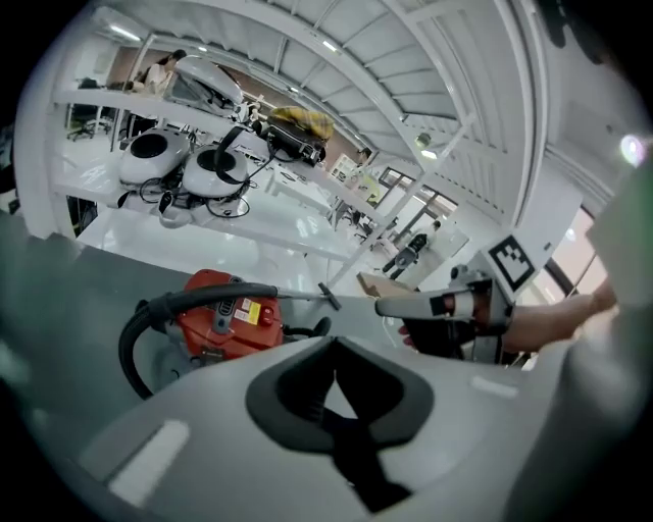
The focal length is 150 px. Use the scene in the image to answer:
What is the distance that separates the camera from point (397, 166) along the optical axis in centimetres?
471.8

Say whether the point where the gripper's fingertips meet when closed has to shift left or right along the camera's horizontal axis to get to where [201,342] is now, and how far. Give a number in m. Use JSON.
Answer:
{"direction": "left", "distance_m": 0.270}

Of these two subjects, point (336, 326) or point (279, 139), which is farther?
point (336, 326)

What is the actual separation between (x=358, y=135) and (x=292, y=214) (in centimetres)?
82.8

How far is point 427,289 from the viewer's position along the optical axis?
3.032m

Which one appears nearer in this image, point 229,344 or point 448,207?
point 229,344

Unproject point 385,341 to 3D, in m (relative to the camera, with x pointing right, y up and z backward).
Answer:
(0.477, -0.696, -1.207)

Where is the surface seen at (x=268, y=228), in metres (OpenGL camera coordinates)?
(-0.327, 0.173, -0.776)

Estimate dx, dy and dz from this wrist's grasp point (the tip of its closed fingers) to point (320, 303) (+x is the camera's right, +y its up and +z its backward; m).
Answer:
(-0.079, -0.264, -1.018)

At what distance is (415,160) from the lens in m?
0.717

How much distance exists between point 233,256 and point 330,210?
96.6 cm

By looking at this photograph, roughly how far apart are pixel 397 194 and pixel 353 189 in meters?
4.580

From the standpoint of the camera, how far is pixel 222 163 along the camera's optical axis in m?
0.527

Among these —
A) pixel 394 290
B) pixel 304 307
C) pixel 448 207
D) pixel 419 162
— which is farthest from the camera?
pixel 448 207

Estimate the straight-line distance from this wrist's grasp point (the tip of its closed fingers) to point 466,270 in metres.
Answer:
0.184

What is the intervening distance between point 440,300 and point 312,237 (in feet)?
3.012

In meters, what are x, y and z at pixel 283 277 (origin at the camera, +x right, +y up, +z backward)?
(-0.390, -0.137, -1.232)

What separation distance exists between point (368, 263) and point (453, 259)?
1899 millimetres

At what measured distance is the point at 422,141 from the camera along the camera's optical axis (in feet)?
2.248

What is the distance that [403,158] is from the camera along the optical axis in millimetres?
878

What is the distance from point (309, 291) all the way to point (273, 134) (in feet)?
3.725

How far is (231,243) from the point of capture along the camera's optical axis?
3.757ft

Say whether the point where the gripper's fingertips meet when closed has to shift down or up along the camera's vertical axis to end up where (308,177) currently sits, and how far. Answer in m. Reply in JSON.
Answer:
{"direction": "up", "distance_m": 0.406}

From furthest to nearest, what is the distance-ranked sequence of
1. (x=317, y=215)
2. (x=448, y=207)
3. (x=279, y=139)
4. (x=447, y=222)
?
(x=448, y=207), (x=447, y=222), (x=317, y=215), (x=279, y=139)

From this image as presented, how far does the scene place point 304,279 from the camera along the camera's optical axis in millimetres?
1390

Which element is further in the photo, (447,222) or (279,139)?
(447,222)

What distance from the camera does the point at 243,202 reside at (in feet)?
2.430
